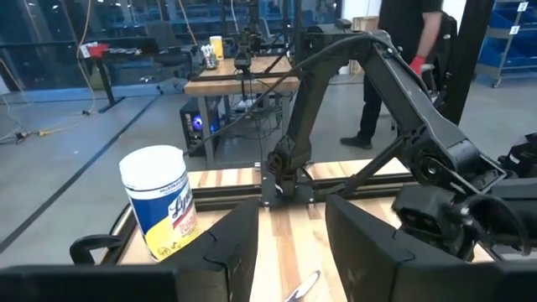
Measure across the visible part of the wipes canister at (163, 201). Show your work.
Real size ≈ 10.1 cm
Edge pixels: (133, 208), (191, 195)
Apparent size = √((191 - 133)² + (208 - 195)²) = 59 px
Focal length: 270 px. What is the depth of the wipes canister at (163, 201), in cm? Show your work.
Depth = focal length × real size / apparent size = 270 × 10.1 / 59 = 46.2 cm
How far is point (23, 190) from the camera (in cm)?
231.6
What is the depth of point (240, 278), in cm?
7.0
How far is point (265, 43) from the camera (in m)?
2.75
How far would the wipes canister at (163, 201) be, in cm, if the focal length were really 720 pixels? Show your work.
Depth = focal length × real size / apparent size = 720 × 10.1 / 59 = 123.3 cm
